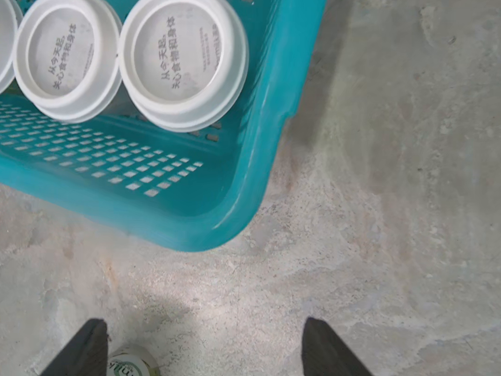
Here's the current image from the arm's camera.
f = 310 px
- the teal basket at (302, 51) L/R of the gripper: Right.
- wrist image vertical delta from the tool axis to the teal basket at (302, 51): 2.6 in up.
- measured depth of the teal basket at (302, 51): 4.9 in.
